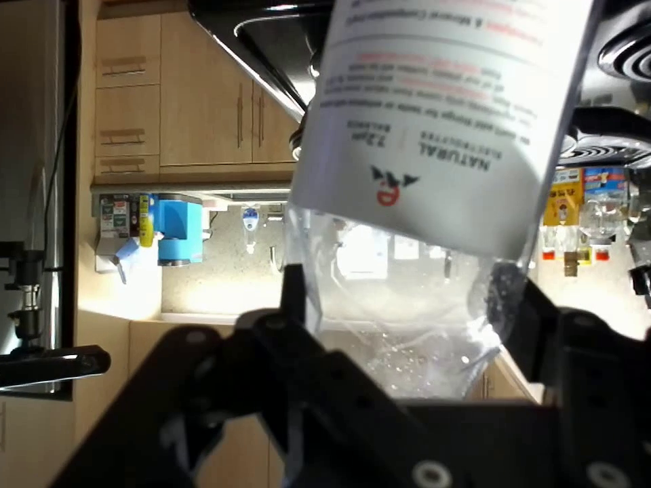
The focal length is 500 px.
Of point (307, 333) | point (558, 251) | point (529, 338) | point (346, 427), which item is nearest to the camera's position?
point (346, 427)

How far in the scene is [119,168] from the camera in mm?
2134

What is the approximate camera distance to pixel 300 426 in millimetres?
102

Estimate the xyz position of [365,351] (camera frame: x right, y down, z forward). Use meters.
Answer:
(0.012, 0.032, 0.149)

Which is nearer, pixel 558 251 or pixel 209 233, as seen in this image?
pixel 558 251

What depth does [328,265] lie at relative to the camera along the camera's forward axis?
0.478 ft

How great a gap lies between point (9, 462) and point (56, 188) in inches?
47.72

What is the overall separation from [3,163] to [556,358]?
100.91 inches

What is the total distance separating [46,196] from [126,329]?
28.31 inches

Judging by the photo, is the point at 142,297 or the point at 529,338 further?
the point at 142,297

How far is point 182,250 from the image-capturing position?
2.196m

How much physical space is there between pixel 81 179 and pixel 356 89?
88.31 inches

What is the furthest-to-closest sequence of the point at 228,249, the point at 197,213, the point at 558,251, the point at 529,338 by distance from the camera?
the point at 228,249, the point at 197,213, the point at 558,251, the point at 529,338

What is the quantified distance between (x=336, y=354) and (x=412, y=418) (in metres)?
0.023

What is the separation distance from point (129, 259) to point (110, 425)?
225.6 cm

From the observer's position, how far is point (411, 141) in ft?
0.425

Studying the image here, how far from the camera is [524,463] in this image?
0.271 feet

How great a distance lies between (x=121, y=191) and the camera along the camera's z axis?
212.5cm

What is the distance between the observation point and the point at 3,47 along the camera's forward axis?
7.168 feet

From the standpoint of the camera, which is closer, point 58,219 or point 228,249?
point 58,219

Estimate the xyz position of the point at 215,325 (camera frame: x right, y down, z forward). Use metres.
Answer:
(-0.548, 0.406, 2.451)

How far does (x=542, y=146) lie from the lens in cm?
13.3

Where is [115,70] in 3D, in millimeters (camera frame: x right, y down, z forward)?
(-923, -762, 2163)
